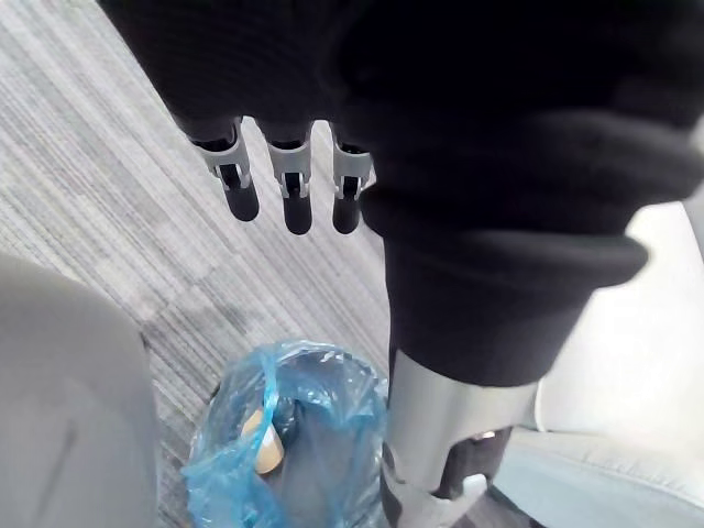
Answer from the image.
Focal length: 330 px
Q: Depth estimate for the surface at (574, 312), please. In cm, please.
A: The surface at (574, 312) is at a depth of 6.3 centimetres.
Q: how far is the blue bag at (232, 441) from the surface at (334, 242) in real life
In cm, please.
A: The vector from the surface at (334, 242) to the blue bag at (232, 441) has a length of 45.6 centimetres.
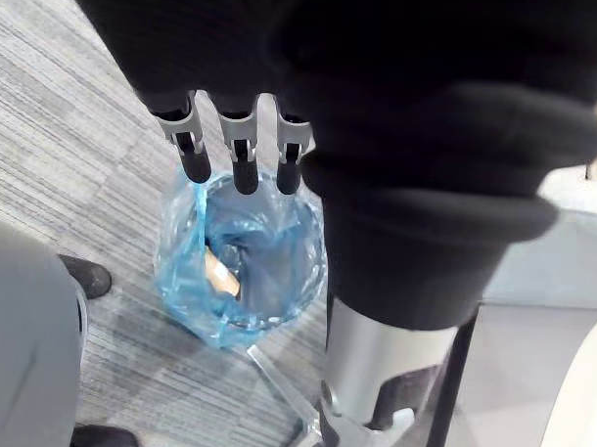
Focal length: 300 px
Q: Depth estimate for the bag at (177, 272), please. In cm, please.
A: The bag at (177, 272) is at a depth of 32.8 centimetres.
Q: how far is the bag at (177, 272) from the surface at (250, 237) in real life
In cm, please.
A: The vector from the surface at (250, 237) to the bag at (177, 272) has a length of 20.7 centimetres.
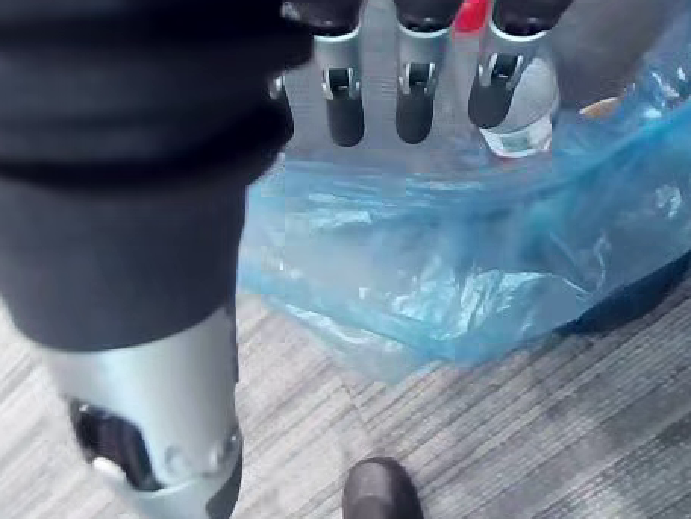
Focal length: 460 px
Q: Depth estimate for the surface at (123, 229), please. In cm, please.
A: The surface at (123, 229) is at a depth of 6.7 centimetres.
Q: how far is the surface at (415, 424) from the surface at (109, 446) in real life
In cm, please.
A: The vector from the surface at (109, 446) to the surface at (415, 424) has a length of 39.2 centimetres.
